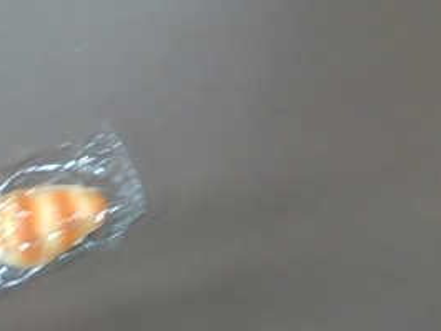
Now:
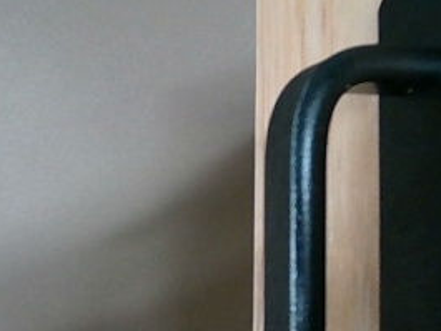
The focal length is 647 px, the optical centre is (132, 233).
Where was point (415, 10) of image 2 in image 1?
out of view
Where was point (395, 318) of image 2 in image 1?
out of view
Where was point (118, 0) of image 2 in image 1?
out of view
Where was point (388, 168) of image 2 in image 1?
out of view
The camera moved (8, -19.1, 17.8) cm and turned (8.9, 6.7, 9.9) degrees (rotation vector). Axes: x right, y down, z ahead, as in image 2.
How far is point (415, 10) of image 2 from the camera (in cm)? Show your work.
Same point in image 1: out of view, so can't triangulate
Depth by eye ≈ 12.9 cm
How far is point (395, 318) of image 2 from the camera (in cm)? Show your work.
Same point in image 1: out of view, so can't triangulate
Depth by eye ≈ 13.4 cm
